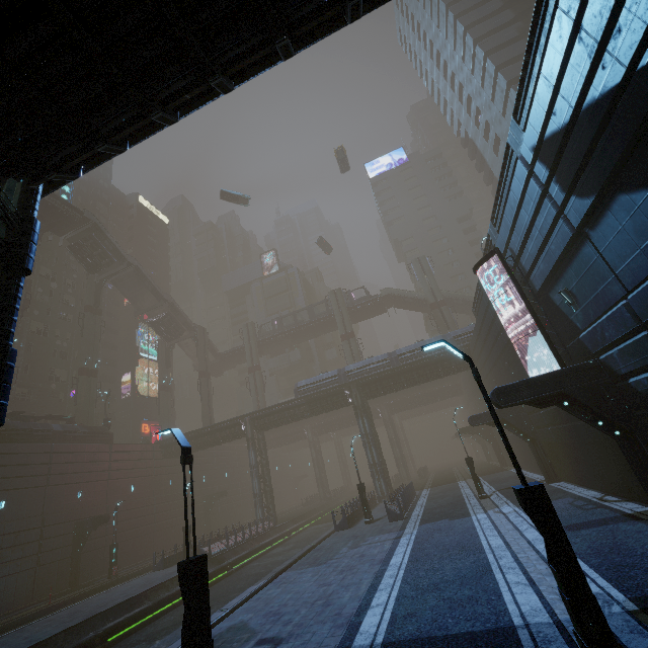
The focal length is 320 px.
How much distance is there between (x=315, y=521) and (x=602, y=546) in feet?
114

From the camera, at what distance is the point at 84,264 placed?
1668 inches

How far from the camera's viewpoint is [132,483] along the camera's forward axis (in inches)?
1437

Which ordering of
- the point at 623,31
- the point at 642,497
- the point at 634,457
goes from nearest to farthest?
the point at 623,31 < the point at 634,457 < the point at 642,497

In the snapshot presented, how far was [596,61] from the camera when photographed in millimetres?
7074

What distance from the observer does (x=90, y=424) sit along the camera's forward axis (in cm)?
3859

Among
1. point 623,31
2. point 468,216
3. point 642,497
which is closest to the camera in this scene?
point 623,31

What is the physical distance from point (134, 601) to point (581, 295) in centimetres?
2631

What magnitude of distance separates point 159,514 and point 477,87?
66990 millimetres

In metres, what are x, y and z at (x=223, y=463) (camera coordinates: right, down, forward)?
(-16.21, 22.40, 52.12)

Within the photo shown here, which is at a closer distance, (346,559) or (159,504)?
(346,559)

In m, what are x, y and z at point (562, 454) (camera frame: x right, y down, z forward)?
(13.47, 7.35, 18.30)

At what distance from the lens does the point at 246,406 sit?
70.1 meters

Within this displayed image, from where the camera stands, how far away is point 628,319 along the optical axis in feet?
29.1

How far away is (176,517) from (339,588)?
38.1 meters

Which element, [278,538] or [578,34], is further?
[278,538]

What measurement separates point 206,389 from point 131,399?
13.9m

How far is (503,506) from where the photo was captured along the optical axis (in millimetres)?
17016

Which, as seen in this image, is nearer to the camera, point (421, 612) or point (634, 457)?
point (421, 612)

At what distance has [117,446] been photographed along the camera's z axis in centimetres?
3619

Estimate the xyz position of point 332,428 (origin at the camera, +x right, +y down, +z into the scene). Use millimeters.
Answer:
(1472, 17920, 55406)

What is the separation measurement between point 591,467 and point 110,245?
5242 cm

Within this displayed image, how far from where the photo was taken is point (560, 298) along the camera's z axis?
1245 cm
